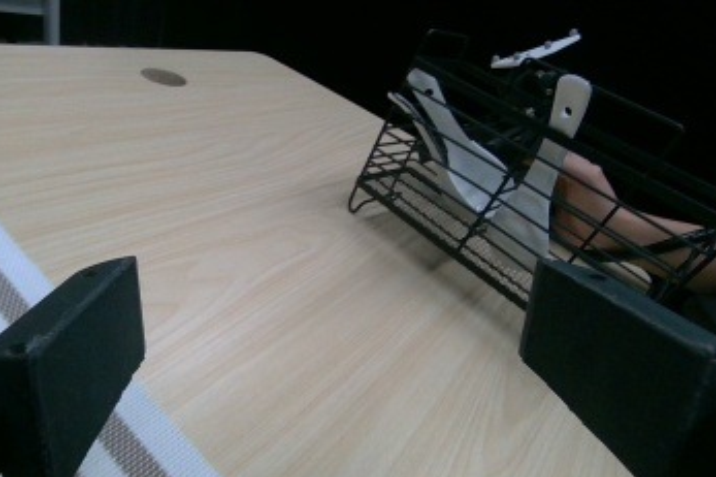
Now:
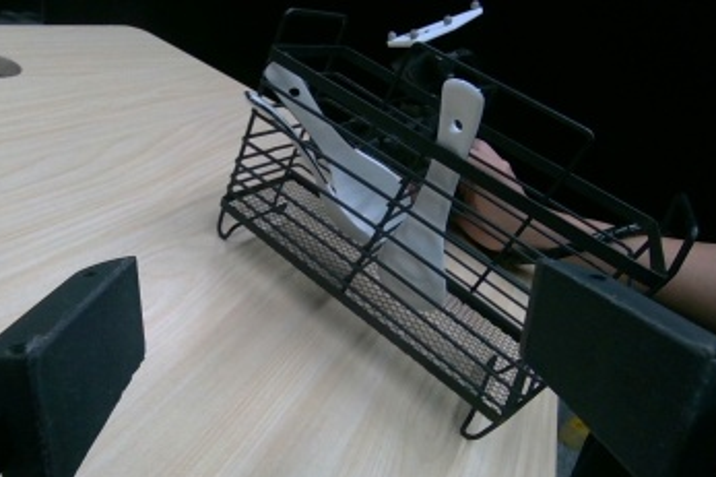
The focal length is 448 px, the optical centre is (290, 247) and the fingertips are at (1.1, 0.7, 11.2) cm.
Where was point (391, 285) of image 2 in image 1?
[502, 244]
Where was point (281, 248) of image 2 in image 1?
[408, 218]
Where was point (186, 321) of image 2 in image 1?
[328, 266]
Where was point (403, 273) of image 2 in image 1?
[513, 233]
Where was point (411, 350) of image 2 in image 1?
[517, 296]
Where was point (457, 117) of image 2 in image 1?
[568, 105]
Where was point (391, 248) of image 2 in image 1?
[504, 212]
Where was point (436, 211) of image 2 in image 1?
[544, 181]
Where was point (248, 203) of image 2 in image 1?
[383, 183]
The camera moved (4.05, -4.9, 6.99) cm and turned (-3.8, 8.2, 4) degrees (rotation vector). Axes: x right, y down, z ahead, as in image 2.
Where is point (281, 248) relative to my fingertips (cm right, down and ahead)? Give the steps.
Match in image 1: (408, 218)
Lens distortion: small
Corrected for the turn = (408, 218) rotated by (3.8, -8.2, -4) degrees = (339, 183)
Shift in y = 183 - 248 = -65 px
Pixels from centre = 183 - 247 = -64 px
Depth = (focal length * move down - pixels from centre * move ahead) / shift = (448 * (-4.9) - (-64) * 6.99) / (-65) = (-2195.2 - (-447.36)) / (-65) = -1747.84 / (-65) = 26.9 cm
Right of the camera = (x - centre x) * depth / focal length = (281 - 290) * 26.9 / 448 = -0.5 cm
Down from the camera = (y - centre y) * depth / focal length = (248 - 247) * 26.9 / 448 = 0.1 cm
From the fingertips = (right, down, depth) - fingertips = (-0.5, 0.1, 26.9) - (1.1, 0.7, 11.2) = (-1.6, -0.6, 15.7) cm
If I closed now, would that point be between the fingertips? no
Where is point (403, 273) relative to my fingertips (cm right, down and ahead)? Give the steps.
Match in image 1: (513, 233)
Lens distortion: small
Corrected for the turn = (513, 233) rotated by (3.8, -8.2, -4) degrees = (436, 192)
Shift in y = 192 - 273 = -81 px
Pixels from centre = 192 - 247 = -55 px
Depth = (focal length * move down - pixels from centre * move ahead) / shift = (448 * (-4.9) - (-55) * 6.99) / (-81) = (-2195.2 - (-384.45)) / (-81) = -1810.75 / (-81) = 22.4 cm
Right of the camera = (x - centre x) * depth / focal length = (403 - 290) * 22.4 / 448 = 5.6 cm
Down from the camera = (y - centre y) * depth / focal length = (273 - 247) * 22.4 / 448 = 1.3 cm
From the fingertips = (right, down, depth) - fingertips = (5.6, 1.3, 22.4) - (1.1, 0.7, 11.2) = (4.5, 0.6, 11.2) cm
If I closed now, would that point be between the fingertips? no
